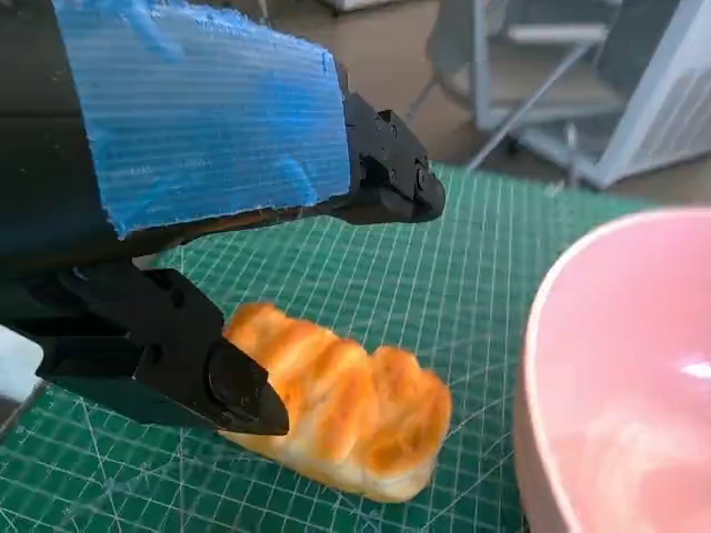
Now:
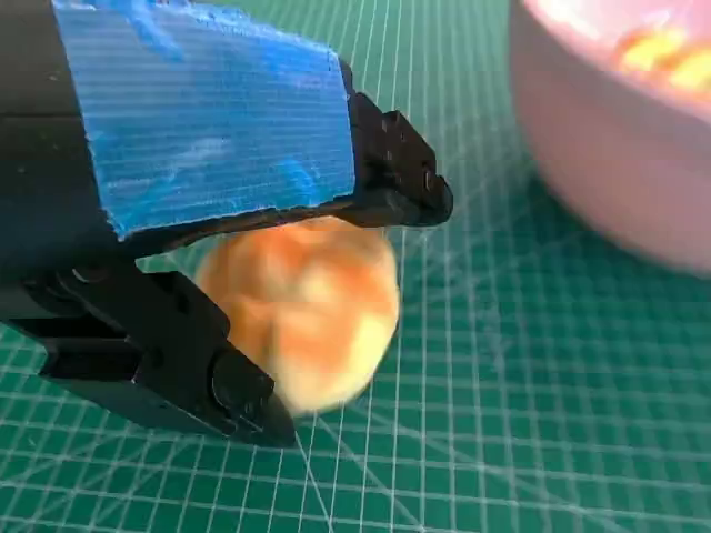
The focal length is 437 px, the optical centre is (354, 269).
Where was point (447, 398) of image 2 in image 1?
out of view
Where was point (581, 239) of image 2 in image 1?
out of view
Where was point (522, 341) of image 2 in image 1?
out of view
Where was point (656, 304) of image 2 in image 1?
out of view
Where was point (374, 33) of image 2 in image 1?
[397, 252]
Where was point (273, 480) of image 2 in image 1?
out of view
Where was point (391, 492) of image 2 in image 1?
out of view
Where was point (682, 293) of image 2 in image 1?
out of view
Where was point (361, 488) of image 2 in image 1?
out of view
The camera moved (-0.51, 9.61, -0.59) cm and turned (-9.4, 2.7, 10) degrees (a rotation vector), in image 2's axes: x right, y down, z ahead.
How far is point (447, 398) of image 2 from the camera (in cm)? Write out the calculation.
Match in image 1: out of view, so can't triangulate
Depth by eye ≈ 15.2 cm
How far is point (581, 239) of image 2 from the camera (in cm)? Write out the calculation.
Match in image 1: out of view, so can't triangulate
Depth by eye ≈ 18.9 cm
